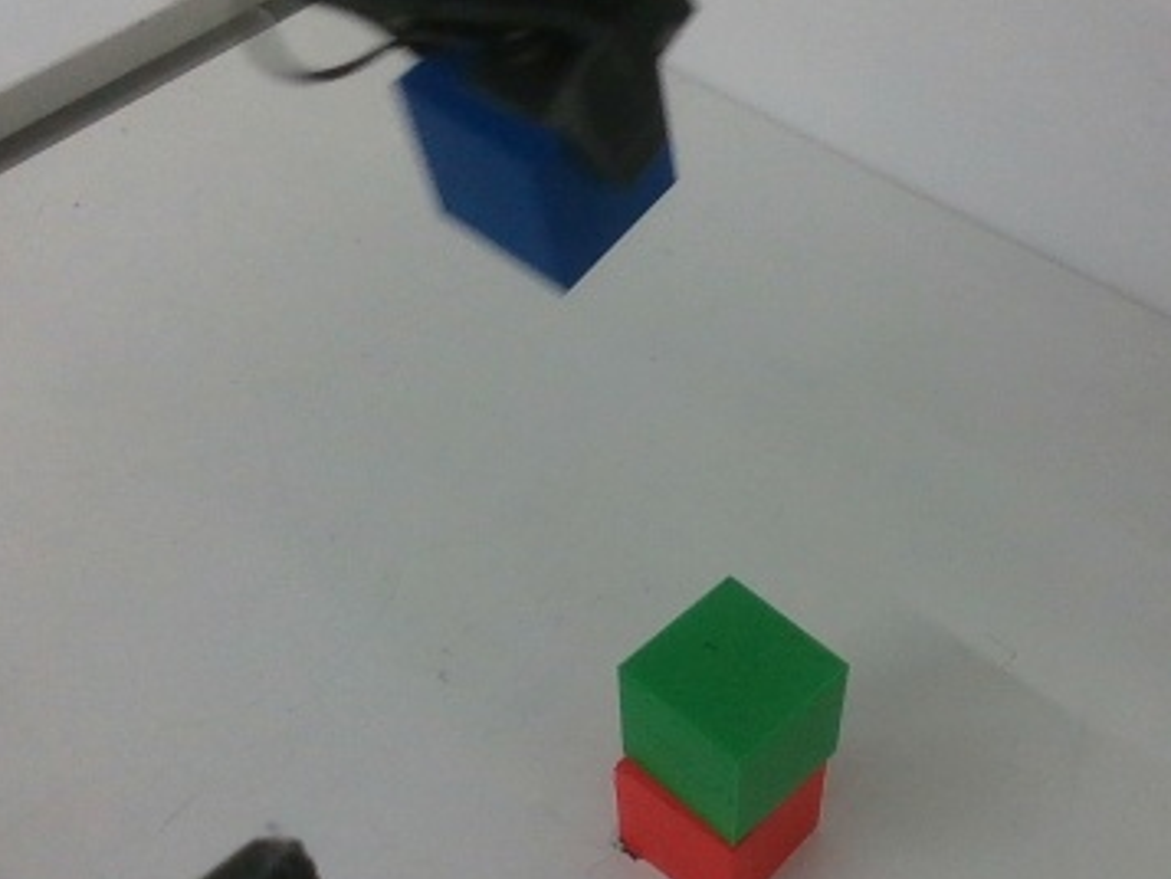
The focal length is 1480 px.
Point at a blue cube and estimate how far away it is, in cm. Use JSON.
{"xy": [516, 185], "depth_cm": 34.7}
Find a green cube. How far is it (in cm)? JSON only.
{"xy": [736, 687], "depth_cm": 43.3}
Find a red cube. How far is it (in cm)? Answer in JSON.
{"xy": [719, 870], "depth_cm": 47.7}
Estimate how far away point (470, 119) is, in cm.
34.5
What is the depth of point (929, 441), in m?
0.633
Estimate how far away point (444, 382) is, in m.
0.642
